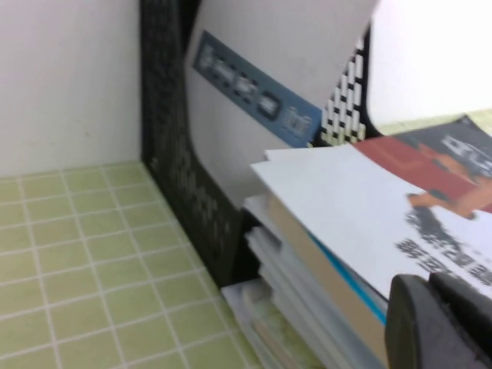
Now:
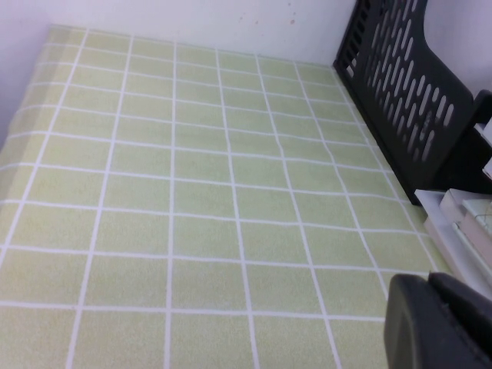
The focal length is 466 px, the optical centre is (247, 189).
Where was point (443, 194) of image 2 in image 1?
[240, 286]
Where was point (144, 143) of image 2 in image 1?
out of view
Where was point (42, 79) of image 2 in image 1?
out of view
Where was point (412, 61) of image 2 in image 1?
[193, 171]
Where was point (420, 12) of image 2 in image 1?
[188, 129]
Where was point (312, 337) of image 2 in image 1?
out of view
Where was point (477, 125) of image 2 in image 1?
[245, 234]
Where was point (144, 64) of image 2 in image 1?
out of view
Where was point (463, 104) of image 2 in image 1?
[234, 217]
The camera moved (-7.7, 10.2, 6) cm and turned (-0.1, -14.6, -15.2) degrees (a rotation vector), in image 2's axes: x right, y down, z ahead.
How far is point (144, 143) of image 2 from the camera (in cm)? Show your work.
Same point in image 1: out of view, so can't triangulate
Estimated depth ≈ 39.4 cm
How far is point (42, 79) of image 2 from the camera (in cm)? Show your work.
Same point in image 1: out of view, so can't triangulate
Estimated depth ≈ 43.5 cm
